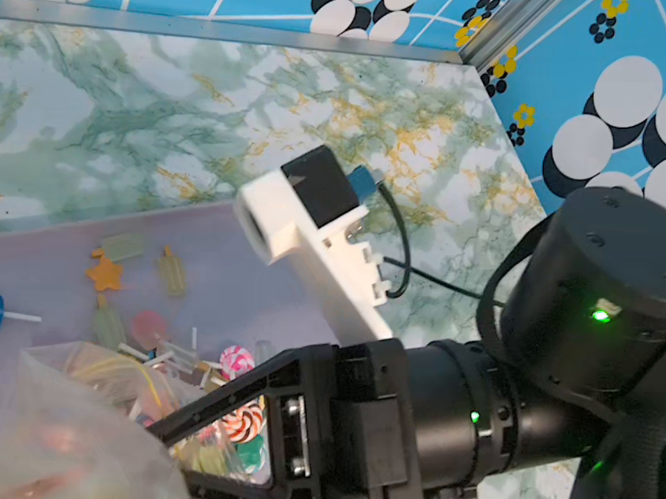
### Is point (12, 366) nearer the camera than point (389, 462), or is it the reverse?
Going with point (389, 462).

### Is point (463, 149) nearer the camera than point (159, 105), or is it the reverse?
Going with point (159, 105).

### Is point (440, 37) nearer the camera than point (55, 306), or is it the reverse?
Going with point (55, 306).

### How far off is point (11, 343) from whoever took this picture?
Roughly 0.299 metres from the viewpoint.

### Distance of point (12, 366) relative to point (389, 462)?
Close to 0.233 metres.

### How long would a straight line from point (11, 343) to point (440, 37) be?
Close to 0.643 metres.

